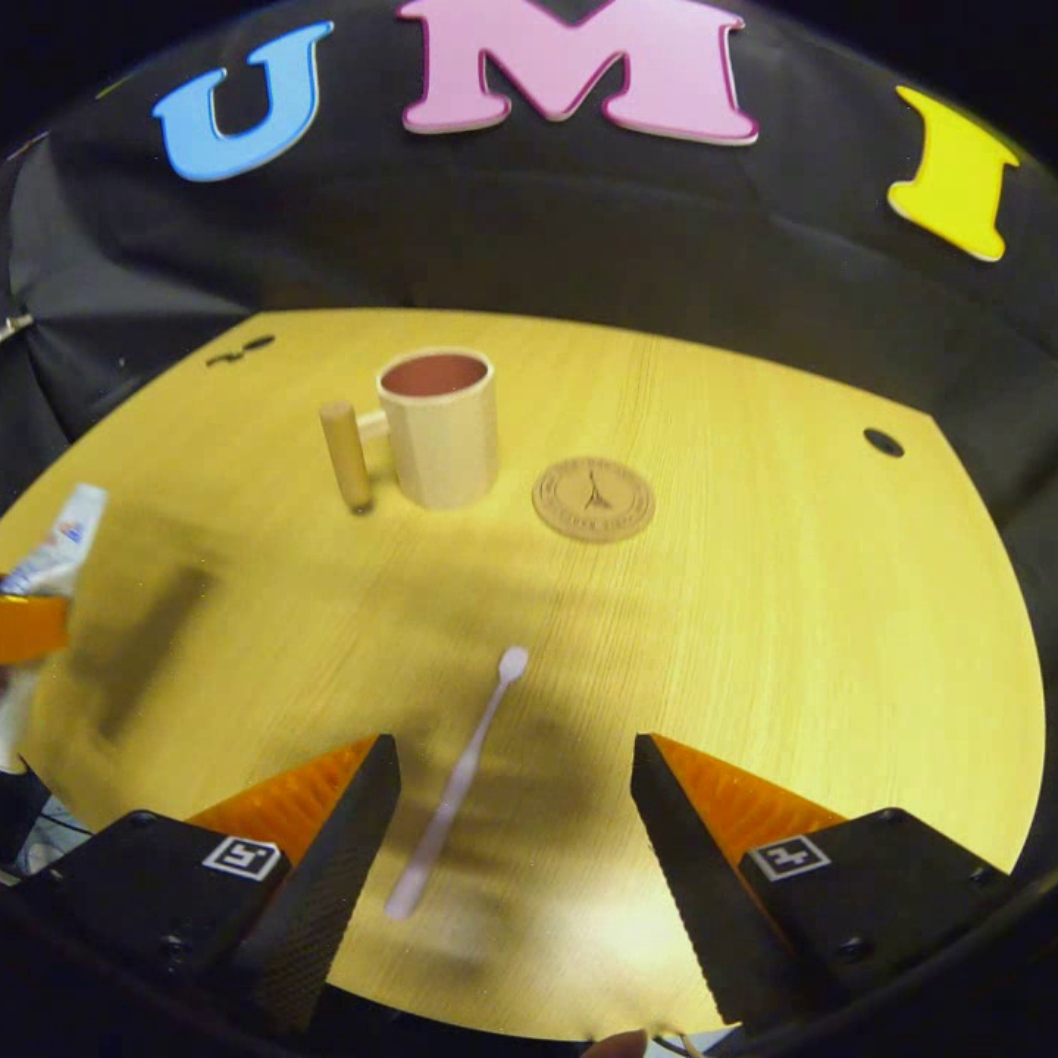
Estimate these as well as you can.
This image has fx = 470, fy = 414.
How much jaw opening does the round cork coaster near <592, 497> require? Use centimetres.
8.9 cm.
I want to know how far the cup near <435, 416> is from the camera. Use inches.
10.8 in.
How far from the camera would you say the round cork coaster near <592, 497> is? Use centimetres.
33.8 cm.
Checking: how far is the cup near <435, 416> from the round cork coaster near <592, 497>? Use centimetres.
13.4 cm.
